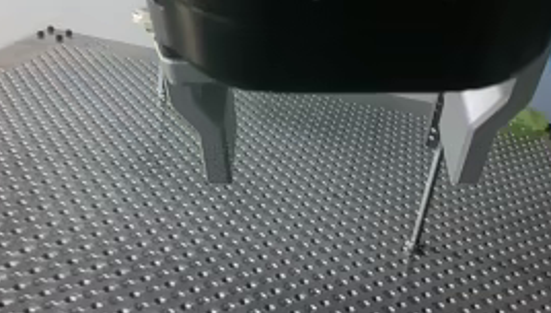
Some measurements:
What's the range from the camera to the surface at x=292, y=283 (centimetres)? 50.6
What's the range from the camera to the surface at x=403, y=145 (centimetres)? 77.6
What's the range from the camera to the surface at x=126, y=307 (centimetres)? 45.9
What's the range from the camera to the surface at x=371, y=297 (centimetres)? 50.2
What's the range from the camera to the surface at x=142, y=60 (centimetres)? 92.1
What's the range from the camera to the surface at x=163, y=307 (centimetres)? 46.3
